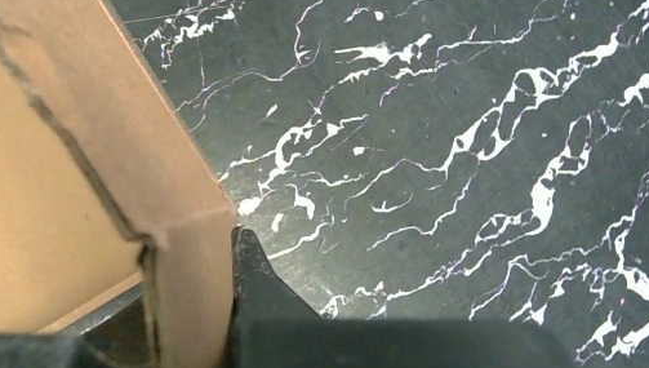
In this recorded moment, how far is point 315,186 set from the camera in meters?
0.346

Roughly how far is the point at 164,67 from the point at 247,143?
0.230 feet

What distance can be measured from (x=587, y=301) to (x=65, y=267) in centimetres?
31.9

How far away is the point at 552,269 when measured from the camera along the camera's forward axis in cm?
36.9

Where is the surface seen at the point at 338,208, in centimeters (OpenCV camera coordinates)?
(0.8, 1.5, 34.7)

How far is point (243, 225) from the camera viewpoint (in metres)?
0.335

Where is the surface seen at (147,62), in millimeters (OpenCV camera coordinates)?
(-110, -75, 336)

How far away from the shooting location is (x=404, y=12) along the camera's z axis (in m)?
0.372

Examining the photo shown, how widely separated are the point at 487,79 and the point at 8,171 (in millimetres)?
303

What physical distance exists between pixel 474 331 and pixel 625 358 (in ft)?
1.281

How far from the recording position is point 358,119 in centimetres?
35.7

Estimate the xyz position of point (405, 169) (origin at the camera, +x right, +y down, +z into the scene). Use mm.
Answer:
(49, -9, 358)

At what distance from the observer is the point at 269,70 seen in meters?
0.349

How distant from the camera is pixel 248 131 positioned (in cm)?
34.2

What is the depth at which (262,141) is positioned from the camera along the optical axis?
343mm

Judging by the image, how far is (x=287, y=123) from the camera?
348 mm

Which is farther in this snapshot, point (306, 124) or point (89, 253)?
point (306, 124)

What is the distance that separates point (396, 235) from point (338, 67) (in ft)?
0.365

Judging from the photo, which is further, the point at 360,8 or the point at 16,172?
the point at 360,8

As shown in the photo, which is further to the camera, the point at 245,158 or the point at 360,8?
the point at 360,8

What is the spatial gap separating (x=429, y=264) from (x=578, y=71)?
0.165 meters
